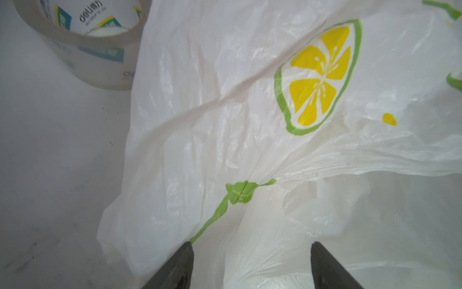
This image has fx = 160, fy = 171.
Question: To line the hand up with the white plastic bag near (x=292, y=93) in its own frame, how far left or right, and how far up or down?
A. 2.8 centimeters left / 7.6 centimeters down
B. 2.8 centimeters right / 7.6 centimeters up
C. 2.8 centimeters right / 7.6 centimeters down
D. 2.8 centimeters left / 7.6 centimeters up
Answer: B. 2.8 centimeters right / 7.6 centimeters up

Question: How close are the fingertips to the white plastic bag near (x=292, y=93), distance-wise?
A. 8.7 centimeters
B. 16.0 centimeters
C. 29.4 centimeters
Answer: A. 8.7 centimeters

